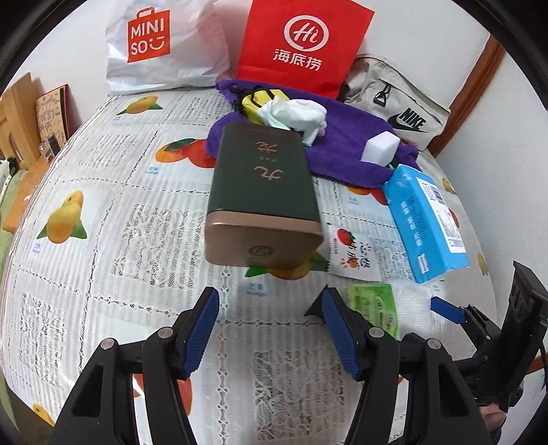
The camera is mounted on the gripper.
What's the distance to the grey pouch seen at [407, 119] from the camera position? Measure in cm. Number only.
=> 38.2
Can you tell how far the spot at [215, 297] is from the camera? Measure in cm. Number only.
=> 11.3
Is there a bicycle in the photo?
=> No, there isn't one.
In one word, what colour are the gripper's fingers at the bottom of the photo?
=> Black
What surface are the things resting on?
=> A table with a fruit-patterned tablecloth
